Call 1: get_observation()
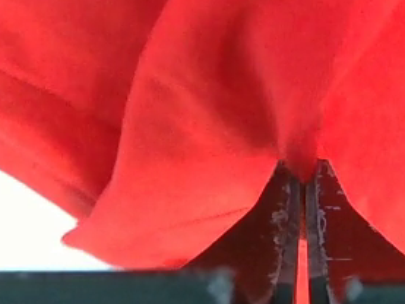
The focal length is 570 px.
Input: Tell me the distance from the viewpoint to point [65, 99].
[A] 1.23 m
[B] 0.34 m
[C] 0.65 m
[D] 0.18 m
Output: [D]
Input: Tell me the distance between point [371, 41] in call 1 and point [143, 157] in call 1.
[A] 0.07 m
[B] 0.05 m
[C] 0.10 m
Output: [A]
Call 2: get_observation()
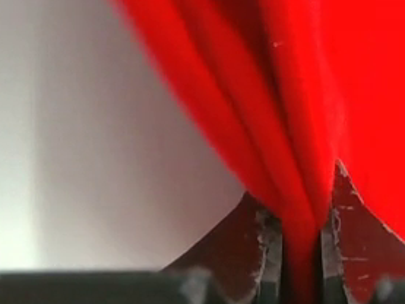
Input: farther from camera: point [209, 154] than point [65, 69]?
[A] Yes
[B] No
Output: [A]
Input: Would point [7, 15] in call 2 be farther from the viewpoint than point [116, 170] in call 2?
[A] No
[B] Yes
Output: [A]
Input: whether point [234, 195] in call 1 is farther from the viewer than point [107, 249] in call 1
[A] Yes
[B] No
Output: [B]
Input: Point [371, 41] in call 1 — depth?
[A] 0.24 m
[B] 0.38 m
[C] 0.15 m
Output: [C]
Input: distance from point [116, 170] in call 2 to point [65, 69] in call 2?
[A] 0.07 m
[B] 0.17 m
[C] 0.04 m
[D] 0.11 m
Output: [C]
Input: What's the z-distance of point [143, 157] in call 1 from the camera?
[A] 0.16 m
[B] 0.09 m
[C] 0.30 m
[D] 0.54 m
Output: [A]
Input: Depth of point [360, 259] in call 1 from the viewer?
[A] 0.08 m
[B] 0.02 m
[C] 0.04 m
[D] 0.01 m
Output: [A]
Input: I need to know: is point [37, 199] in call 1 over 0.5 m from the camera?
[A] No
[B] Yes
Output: [A]
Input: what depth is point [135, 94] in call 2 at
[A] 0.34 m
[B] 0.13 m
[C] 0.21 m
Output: [C]
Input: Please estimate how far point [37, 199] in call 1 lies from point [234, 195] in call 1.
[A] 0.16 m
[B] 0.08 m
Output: [B]
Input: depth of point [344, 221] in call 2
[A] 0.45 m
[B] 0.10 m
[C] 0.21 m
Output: [B]
